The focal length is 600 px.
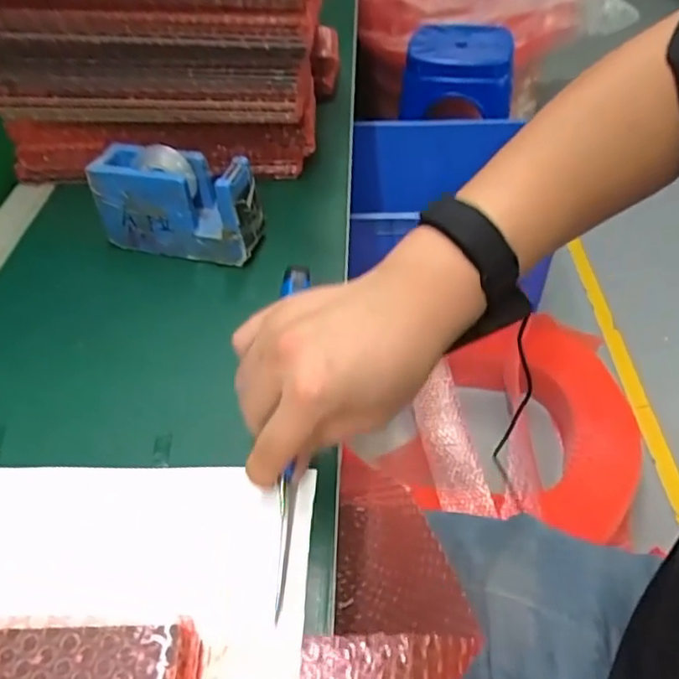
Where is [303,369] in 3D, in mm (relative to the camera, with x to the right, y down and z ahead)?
(-17, 15, 294)

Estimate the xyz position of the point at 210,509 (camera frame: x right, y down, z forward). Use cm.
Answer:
(-7.8, 10.2, 36.1)

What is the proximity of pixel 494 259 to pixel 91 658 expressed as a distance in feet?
0.90

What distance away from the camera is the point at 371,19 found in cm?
169.4

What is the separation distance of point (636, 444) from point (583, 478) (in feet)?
0.70

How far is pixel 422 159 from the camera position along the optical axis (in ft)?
4.99

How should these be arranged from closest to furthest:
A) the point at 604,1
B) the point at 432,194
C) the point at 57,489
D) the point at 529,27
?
the point at 57,489 < the point at 432,194 < the point at 529,27 < the point at 604,1

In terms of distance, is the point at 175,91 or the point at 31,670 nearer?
the point at 31,670

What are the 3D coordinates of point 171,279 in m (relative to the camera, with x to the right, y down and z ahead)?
(-0.141, -0.050, 0.503)

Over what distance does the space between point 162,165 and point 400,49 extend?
150.5 centimetres

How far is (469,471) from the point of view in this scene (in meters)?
1.07

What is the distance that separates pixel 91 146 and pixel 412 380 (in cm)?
43.9

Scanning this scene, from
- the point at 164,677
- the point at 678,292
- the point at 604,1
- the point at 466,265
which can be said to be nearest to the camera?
the point at 164,677

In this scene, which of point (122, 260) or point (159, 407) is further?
point (122, 260)

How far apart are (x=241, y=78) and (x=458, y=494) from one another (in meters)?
0.76

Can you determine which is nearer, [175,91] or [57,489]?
[57,489]

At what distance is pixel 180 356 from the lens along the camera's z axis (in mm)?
440

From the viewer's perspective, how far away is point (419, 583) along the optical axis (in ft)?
1.36

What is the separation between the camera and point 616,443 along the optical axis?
3.942ft

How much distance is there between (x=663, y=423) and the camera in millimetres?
1010

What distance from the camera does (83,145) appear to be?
58.2cm

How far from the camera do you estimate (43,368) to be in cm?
44.8

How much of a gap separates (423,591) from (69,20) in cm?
52.5
